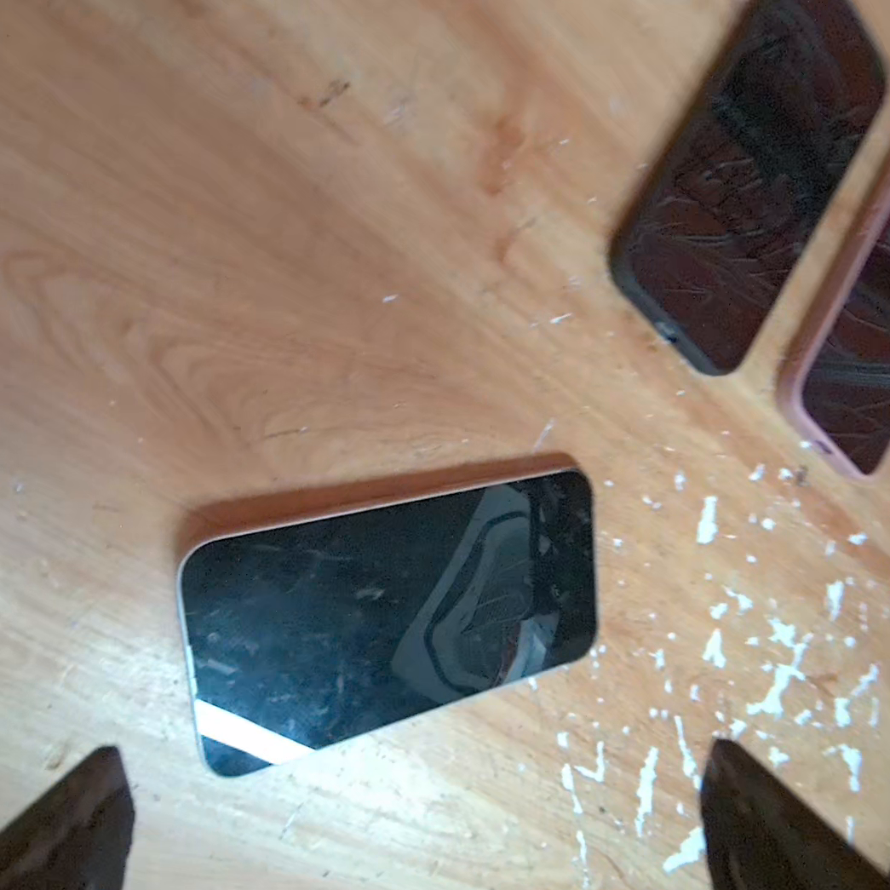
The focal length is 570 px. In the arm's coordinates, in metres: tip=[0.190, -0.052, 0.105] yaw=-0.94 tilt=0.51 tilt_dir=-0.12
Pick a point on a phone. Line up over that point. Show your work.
Phone: pixel (360, 617)
Where the gripper would land: (295, 595)
Error right in the image ~ 0.022 m
Error up in the image ~ -0.010 m
Image right, in the arm's axes = (cos(yaw), sin(yaw)) = (cos(-0.94), sin(-0.94)) = (0.590, -0.808)
Image up, in the arm's axes = (-sin(yaw), cos(yaw)) = (0.808, 0.590)
Move = error right * image right + error up * image up = 0.022 * (0.590, -0.808) + (-0.010) * (0.808, 0.590) = (0.005, -0.024) m
Goal = tip + move = (0.190, -0.052) + (0.005, -0.024) = (0.195, -0.076) m
Length of the move = sqrt(0.005**2 + (-0.024)**2) = 0.025 m
Lined up before the move (within 0.02 m)? 0.025 >= 0.02, so no
